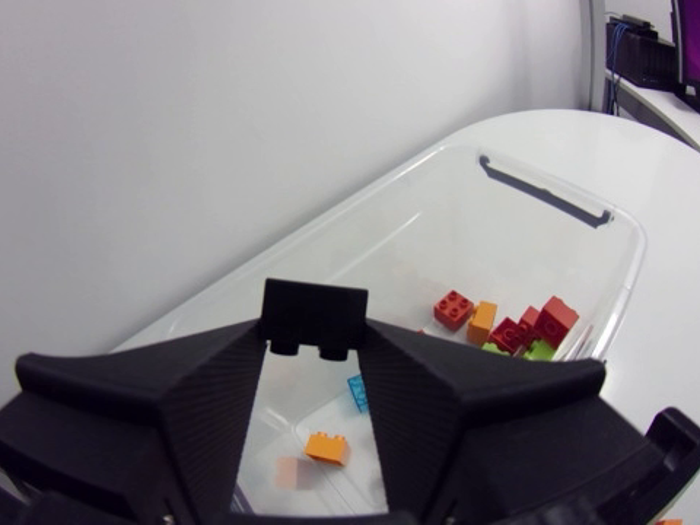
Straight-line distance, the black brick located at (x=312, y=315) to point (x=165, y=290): 42.1 centimeters.
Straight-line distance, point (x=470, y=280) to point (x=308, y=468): 24.8 centimeters.
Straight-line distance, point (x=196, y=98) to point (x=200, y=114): 2.2 centimeters.
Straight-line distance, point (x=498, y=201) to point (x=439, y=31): 46.7 centimeters.
